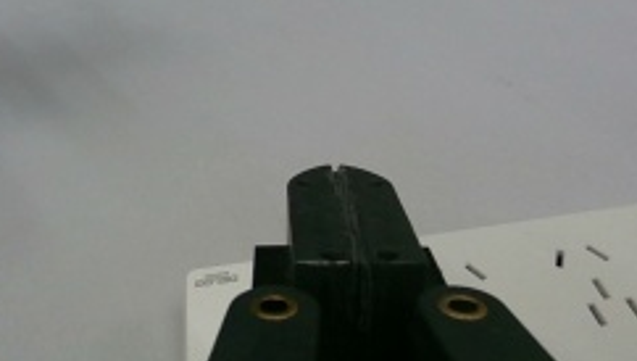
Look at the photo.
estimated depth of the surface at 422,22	38.2 cm.
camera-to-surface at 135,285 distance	22.5 cm.
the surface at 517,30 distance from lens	36.9 cm.
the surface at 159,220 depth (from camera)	25.3 cm.
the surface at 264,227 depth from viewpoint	24.8 cm.
